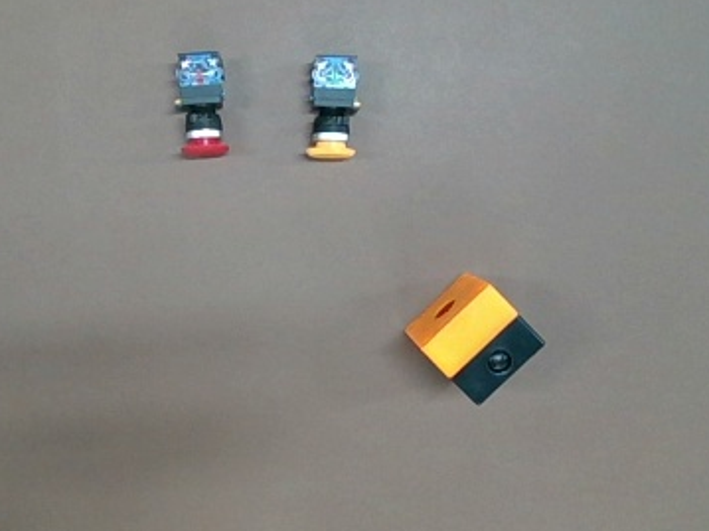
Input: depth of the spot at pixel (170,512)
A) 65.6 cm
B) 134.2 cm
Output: A)
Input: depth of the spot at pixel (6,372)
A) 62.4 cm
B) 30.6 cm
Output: A)
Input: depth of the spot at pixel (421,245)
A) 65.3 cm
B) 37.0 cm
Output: A)
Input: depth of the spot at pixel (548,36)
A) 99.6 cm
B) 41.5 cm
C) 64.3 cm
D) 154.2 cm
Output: C)
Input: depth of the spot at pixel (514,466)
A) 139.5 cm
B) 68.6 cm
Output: B)
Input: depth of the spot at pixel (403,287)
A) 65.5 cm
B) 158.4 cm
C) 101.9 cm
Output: A)
